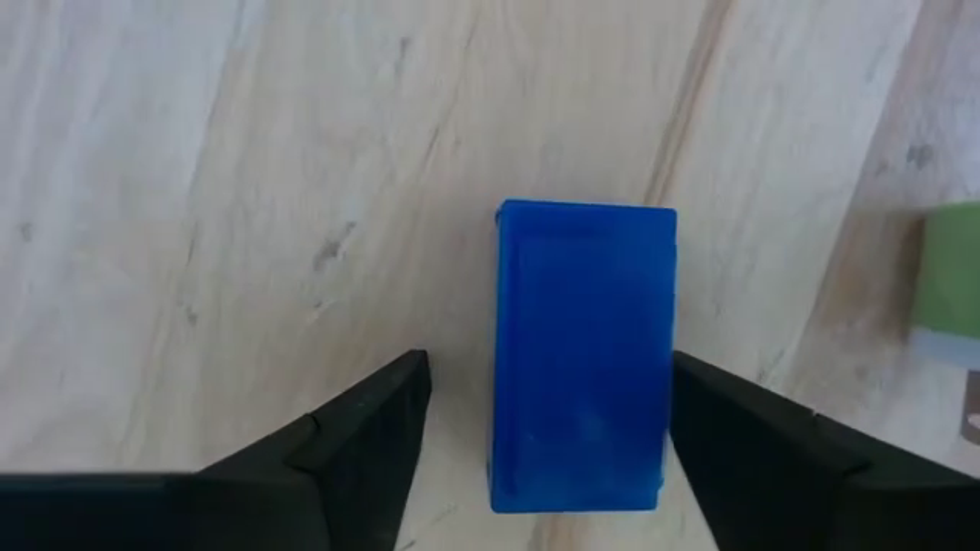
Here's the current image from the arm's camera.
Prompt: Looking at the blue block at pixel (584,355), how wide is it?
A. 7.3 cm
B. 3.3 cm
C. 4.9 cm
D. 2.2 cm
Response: B

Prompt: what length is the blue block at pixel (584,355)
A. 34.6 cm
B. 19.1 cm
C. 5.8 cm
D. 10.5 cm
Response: C

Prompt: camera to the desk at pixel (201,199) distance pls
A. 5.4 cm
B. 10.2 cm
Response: B

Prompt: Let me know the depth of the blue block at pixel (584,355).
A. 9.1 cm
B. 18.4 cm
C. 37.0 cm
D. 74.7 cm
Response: A

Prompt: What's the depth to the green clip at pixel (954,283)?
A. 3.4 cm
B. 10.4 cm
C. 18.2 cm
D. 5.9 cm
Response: B

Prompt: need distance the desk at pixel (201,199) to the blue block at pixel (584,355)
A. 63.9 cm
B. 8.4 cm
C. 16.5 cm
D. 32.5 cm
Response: B

